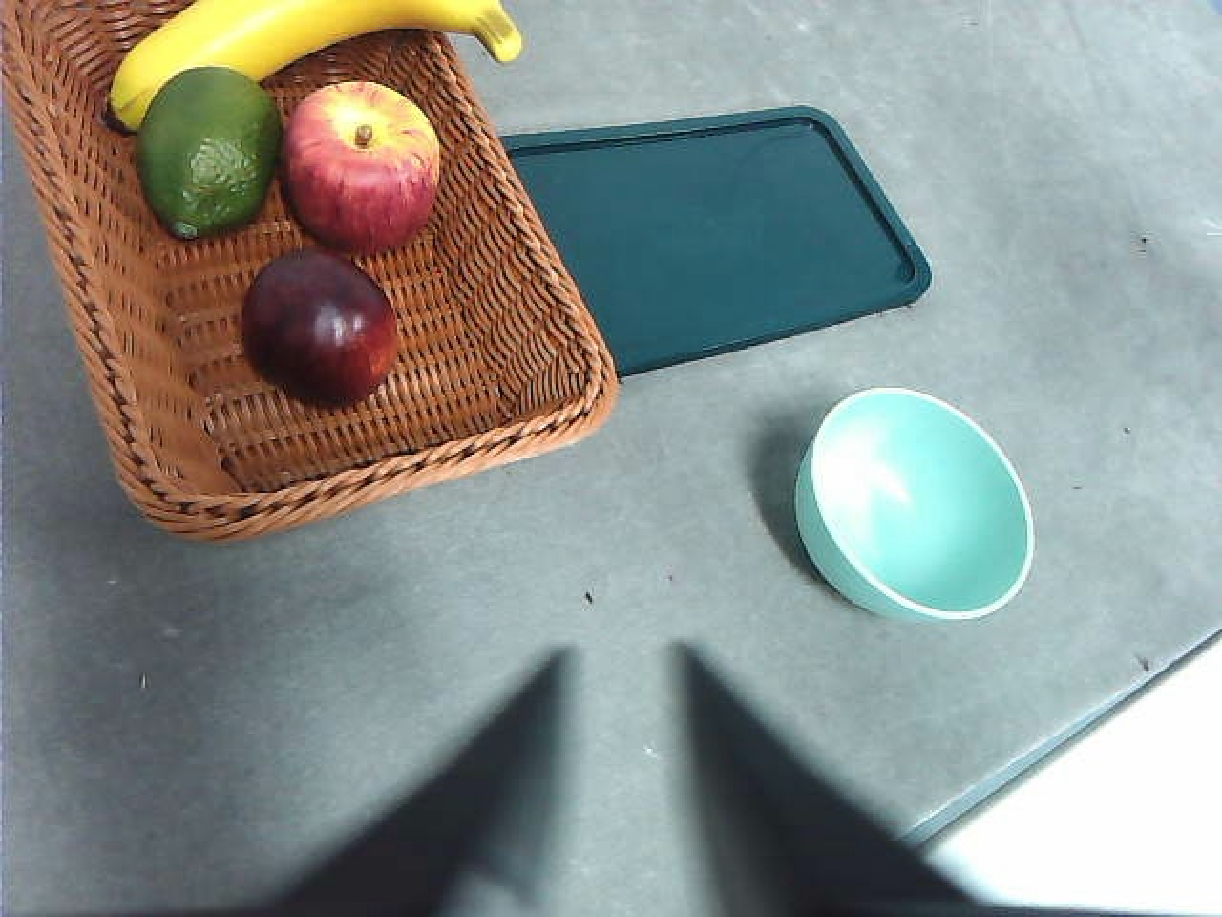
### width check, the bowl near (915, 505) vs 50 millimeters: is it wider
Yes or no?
Yes

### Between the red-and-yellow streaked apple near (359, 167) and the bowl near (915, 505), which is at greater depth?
Measured from the camera, the farther of the red-and-yellow streaked apple near (359, 167) and the bowl near (915, 505) is the bowl.

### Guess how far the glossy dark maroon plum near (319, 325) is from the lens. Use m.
The glossy dark maroon plum near (319, 325) sits 0.346 meters from the camera.

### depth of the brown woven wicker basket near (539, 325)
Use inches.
From where the picture was taken, the brown woven wicker basket near (539, 325) is about 15.8 inches away.

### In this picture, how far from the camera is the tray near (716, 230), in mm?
The range from the camera to the tray near (716, 230) is 527 millimeters.

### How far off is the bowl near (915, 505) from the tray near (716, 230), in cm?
A straight line from the tray near (716, 230) to the bowl near (915, 505) would be 20.1 centimeters long.

